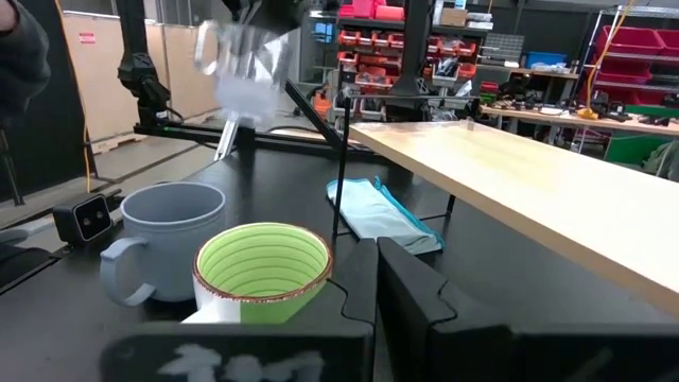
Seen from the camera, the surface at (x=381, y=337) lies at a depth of 0.30 m.
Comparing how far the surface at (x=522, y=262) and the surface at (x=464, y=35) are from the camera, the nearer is the surface at (x=522, y=262).
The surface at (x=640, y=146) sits 3.32 m from the camera.
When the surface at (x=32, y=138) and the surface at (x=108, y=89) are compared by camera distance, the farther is the surface at (x=108, y=89).
